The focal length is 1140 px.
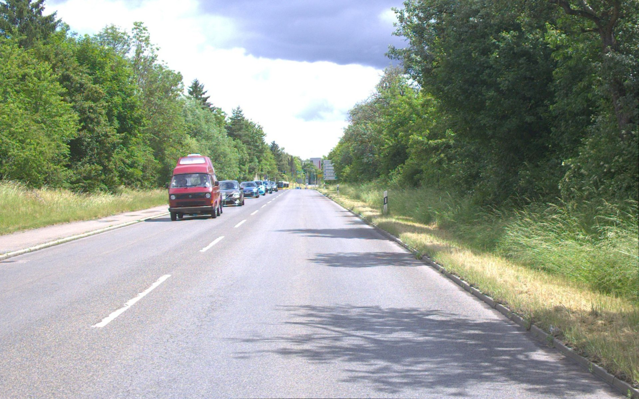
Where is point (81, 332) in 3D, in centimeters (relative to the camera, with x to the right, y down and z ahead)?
(-229, 133, 1106)

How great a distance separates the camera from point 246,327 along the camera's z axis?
11.6m

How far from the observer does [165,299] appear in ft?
45.9

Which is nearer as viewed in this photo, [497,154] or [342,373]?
[342,373]

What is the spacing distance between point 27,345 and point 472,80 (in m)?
21.2

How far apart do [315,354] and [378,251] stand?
14016 millimetres

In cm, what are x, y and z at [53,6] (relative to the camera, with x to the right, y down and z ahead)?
(-1847, -1316, 7967)

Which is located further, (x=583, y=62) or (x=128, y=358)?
(x=583, y=62)

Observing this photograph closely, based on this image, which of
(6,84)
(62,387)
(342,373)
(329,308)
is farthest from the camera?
(6,84)

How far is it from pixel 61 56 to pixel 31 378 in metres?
58.2

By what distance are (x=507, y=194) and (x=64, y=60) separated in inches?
1426

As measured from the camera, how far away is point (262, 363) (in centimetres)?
936

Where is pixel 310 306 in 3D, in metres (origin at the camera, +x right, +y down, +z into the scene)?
(-0.08, 1.29, 13.36)

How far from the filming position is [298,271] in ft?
60.4

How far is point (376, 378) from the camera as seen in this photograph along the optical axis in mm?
8812

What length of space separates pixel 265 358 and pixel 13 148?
1751 inches

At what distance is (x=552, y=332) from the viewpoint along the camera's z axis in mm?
10936

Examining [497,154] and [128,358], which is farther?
[497,154]

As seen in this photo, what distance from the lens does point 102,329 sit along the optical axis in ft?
37.3

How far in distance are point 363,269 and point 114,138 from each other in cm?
4743

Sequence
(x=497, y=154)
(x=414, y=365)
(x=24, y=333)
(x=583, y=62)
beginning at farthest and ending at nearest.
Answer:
(x=497, y=154)
(x=583, y=62)
(x=24, y=333)
(x=414, y=365)

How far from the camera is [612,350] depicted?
9080 mm

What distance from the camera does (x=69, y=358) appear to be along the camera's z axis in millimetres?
9454
